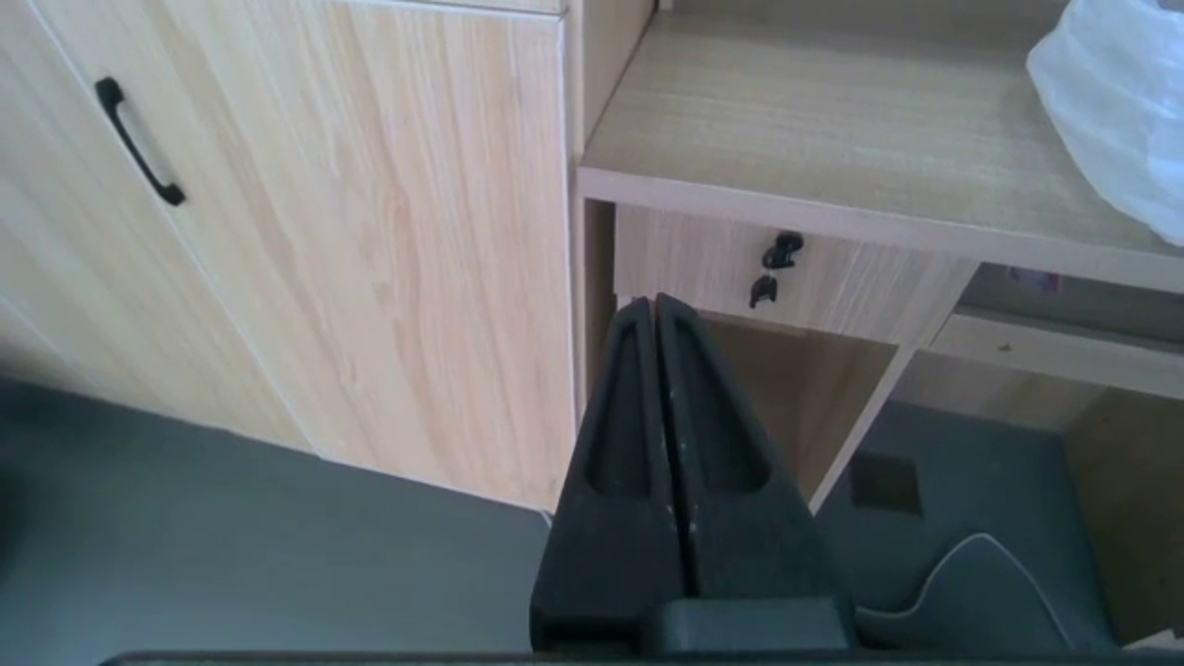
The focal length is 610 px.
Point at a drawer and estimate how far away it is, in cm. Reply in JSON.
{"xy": [864, 289], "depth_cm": 53.0}
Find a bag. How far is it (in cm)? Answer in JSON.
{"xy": [1107, 61], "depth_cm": 43.9}
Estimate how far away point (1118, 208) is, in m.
0.446
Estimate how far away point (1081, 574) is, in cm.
102.6
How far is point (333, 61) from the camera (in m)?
0.464
